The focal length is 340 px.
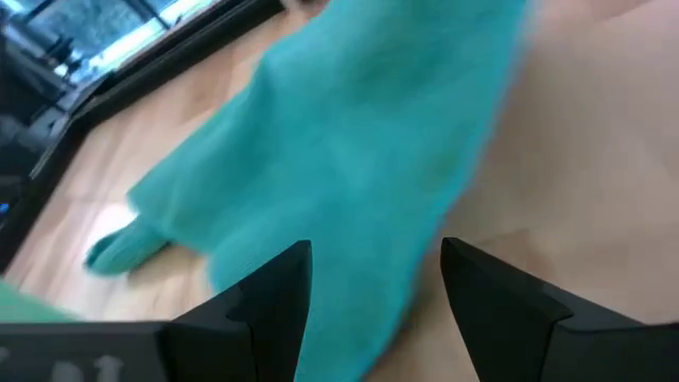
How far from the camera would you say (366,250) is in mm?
132

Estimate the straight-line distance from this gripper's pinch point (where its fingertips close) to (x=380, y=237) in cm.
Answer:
2.3

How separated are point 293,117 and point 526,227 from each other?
0.12m

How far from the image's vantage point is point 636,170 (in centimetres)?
10.3

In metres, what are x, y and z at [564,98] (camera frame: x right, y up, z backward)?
(0.084, 0.036, -0.128)

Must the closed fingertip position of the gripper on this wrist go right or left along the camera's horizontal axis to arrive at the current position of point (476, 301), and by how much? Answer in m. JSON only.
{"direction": "right", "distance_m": 0.022}

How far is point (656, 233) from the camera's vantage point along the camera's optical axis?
92mm

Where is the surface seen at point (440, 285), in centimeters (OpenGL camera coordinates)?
(3.3, -3.1, -11.4)

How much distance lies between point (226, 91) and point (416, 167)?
209 millimetres

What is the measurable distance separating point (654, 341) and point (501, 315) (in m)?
0.03

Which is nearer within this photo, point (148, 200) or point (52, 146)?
point (148, 200)

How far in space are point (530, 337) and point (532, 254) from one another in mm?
49

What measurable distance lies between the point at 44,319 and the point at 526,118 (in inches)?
9.83

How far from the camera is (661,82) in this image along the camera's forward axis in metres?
0.11

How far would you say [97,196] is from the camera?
300 mm

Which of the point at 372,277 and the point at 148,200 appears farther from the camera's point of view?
the point at 148,200

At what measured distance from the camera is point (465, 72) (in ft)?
0.47

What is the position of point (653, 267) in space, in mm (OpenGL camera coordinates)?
(81, -19, -89)

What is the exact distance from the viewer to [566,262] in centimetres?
9.9

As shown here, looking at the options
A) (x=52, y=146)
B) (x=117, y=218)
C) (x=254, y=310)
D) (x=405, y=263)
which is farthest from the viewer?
(x=52, y=146)

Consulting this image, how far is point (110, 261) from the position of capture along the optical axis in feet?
0.67

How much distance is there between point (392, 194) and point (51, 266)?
0.940ft

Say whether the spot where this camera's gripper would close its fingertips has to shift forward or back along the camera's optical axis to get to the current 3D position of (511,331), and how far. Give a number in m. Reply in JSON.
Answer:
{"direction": "back", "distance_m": 0.041}

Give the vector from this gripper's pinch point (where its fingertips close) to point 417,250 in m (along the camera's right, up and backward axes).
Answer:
(0.017, -0.001, -0.013)

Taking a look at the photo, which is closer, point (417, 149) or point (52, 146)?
point (417, 149)

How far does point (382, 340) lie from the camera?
4.46 inches

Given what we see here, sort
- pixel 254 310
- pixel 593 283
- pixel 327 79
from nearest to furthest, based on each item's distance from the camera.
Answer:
pixel 254 310, pixel 593 283, pixel 327 79
